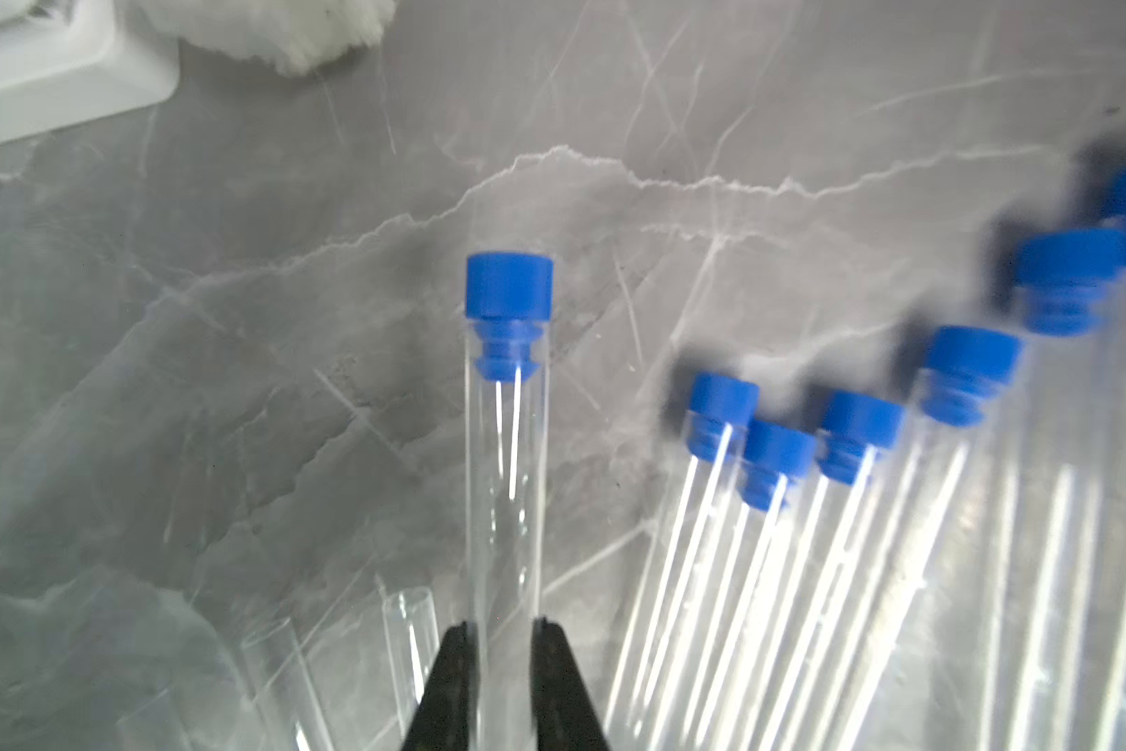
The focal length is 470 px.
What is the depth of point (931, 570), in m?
0.117
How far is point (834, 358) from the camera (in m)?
0.120
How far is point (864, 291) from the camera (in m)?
0.118
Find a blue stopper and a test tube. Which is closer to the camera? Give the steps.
Blue stopper: pixel (1069, 264), depth ≈ 10.1 cm
Test tube: pixel (703, 463), depth ≈ 12.7 cm
Depths: 10.1 < 12.7
Answer: blue stopper
